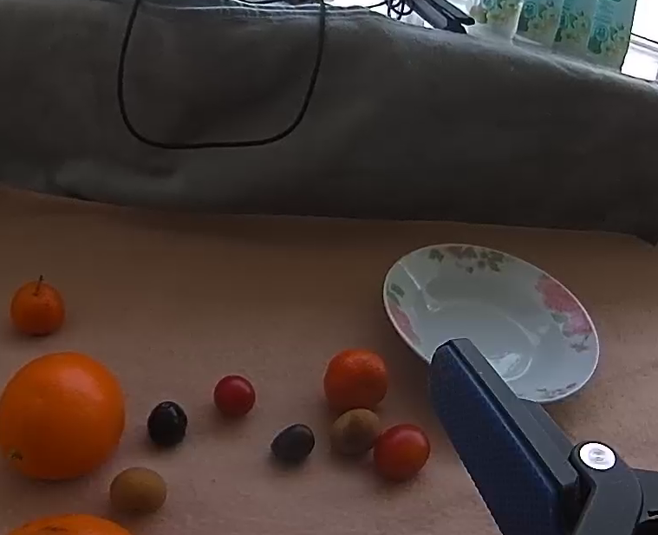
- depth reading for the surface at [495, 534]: 26.7 centimeters
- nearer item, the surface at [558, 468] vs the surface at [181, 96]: the surface at [558, 468]
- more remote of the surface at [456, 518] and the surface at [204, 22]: the surface at [204, 22]
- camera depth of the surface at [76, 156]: 42.4 centimeters
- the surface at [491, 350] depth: 39.6 centimeters
